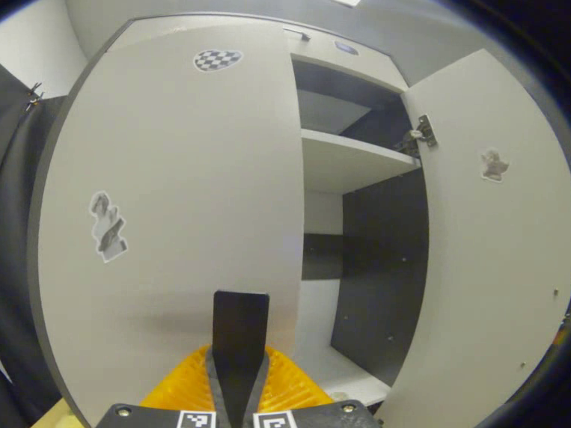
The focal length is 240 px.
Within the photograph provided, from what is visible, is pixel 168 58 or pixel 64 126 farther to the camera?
pixel 168 58

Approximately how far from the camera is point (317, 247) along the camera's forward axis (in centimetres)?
50.4

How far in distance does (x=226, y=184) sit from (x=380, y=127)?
1.237 ft

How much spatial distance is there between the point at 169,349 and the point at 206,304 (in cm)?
5.3

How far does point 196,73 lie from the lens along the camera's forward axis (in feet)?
0.603

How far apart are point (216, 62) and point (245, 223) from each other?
7.50 inches

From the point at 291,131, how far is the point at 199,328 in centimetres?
19.9

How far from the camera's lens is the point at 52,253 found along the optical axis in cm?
11.7

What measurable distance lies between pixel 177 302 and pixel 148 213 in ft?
0.255

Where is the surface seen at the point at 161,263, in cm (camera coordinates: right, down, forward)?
(-8.7, 4.0, 14.9)

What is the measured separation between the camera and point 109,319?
12.6 cm

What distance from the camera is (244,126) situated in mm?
188

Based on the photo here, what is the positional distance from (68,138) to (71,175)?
0.146 feet

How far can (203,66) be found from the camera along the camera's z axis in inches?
7.38

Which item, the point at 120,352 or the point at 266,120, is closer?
the point at 120,352

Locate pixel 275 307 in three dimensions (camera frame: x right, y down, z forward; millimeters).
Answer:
(-5, 83, 176)

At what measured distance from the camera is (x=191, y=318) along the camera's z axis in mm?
149

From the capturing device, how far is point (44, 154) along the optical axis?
0.122m

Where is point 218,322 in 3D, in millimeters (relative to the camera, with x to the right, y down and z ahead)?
(-34, 65, 111)

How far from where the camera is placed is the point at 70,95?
134mm
